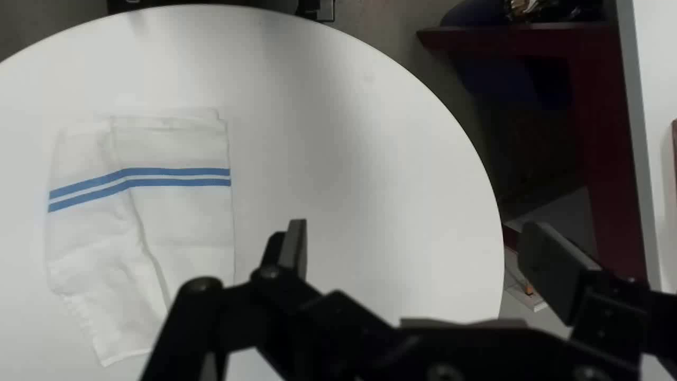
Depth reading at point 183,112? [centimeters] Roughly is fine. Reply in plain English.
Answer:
Roughly 49 cm.
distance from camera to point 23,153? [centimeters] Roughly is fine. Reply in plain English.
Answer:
Looks like 46 cm.
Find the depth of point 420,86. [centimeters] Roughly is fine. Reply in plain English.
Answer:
Depth: 55 cm.
